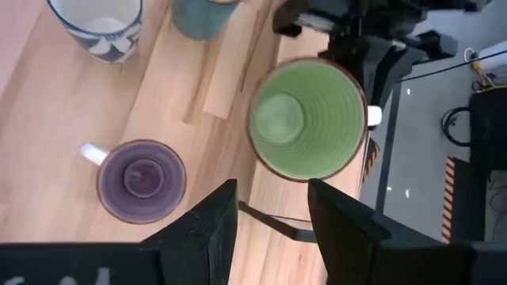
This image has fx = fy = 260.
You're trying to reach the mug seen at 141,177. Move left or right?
left

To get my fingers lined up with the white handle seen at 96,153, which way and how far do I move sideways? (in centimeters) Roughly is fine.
left 17 centimeters

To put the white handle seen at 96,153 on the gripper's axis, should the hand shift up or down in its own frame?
down

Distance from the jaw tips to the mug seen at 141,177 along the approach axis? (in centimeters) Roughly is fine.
21 centimeters

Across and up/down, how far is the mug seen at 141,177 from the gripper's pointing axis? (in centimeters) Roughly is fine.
left 16 centimeters; down 11 centimeters

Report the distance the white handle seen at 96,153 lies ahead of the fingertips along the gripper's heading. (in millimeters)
145 millimeters

